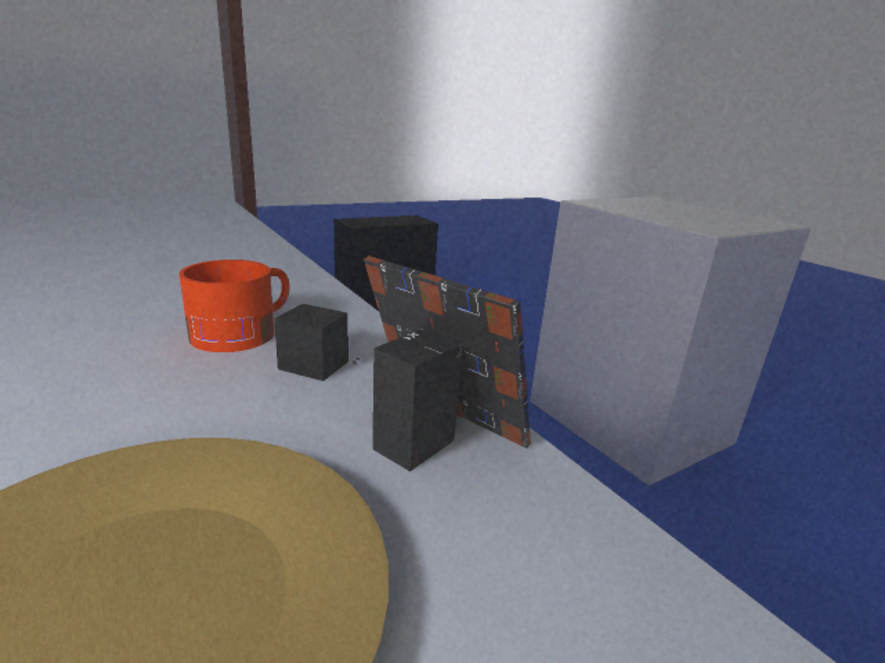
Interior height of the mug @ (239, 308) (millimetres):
75 mm
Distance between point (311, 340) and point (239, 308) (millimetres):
104 mm
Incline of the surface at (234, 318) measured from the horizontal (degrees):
90°
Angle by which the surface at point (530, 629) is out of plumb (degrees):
90°
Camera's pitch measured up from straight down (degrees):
67°
